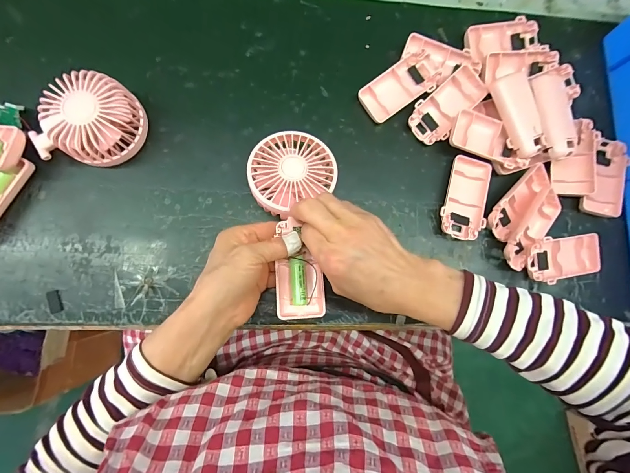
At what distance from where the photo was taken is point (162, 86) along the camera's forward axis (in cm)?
34.9

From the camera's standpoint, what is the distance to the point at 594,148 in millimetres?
367

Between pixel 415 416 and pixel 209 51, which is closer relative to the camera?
pixel 415 416

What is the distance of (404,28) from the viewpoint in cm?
38.6

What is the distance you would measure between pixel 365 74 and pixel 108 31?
300 mm

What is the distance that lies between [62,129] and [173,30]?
17.2 centimetres

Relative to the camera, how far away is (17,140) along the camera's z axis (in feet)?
0.970

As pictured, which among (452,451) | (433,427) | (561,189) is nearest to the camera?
(452,451)

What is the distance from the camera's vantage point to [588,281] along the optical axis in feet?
1.205

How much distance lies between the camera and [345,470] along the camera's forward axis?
174 millimetres

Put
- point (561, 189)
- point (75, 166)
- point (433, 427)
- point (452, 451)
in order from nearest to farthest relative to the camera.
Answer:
1. point (452, 451)
2. point (433, 427)
3. point (75, 166)
4. point (561, 189)

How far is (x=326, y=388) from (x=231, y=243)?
142 mm

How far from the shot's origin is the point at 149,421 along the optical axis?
210mm

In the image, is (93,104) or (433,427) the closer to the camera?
(433,427)

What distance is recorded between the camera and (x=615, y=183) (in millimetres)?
375

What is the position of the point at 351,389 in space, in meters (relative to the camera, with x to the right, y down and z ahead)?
(0.029, 0.123, 0.246)

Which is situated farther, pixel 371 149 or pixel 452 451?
pixel 371 149

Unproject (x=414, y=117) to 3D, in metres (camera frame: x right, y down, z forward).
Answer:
(0.117, -0.139, 0.358)

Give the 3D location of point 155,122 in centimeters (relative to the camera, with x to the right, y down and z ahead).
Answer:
(-17.7, -12.6, 34.1)

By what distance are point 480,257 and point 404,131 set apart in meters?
0.175

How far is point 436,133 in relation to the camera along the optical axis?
0.364 meters

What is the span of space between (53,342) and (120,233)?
21.13 inches

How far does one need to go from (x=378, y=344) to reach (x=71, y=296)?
13.88 inches
